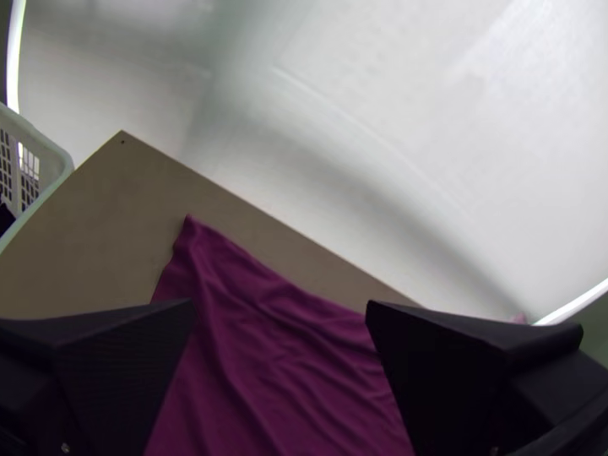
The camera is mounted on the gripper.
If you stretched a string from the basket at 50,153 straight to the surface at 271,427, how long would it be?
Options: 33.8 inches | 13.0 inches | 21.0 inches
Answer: 21.0 inches
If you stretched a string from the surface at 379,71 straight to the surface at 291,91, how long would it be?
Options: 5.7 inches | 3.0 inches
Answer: 5.7 inches
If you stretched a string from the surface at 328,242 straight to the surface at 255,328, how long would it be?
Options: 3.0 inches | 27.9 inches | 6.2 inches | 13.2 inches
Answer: 13.2 inches
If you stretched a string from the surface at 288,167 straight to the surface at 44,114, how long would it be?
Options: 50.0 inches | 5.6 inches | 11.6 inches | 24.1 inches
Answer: 24.1 inches
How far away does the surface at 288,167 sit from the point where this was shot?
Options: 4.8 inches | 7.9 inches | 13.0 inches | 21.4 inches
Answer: 21.4 inches
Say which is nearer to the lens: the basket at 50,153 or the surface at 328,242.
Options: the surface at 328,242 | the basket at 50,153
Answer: the basket at 50,153
